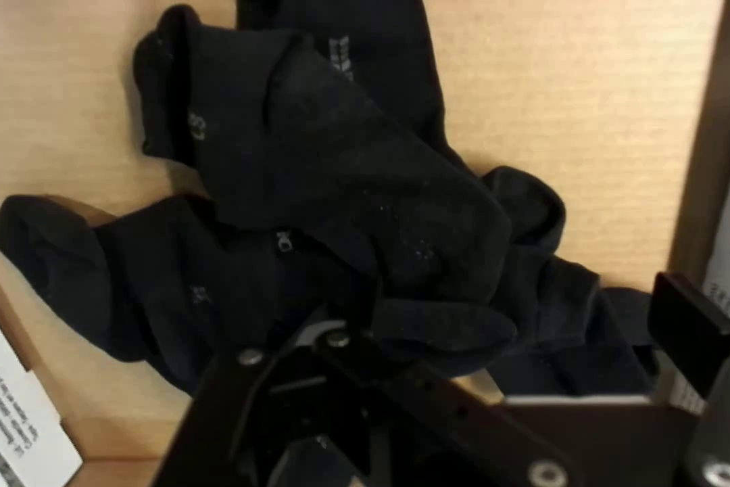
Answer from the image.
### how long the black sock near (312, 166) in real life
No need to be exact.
17 cm.

